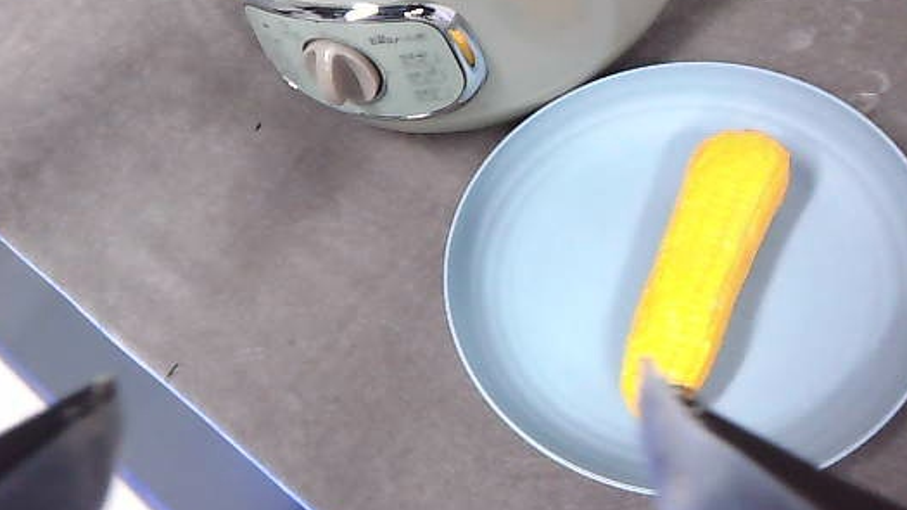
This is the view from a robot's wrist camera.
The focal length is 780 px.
Q1. To measure how far the corn is from the gripper, holding the tape's zero end at the corn, which way would the tape run as seen from the camera, right or left?
A1. left

Q2. Suppose you stand behind the camera facing the same way. Which shoulder, right or left, is the corn farther from?
A2. left

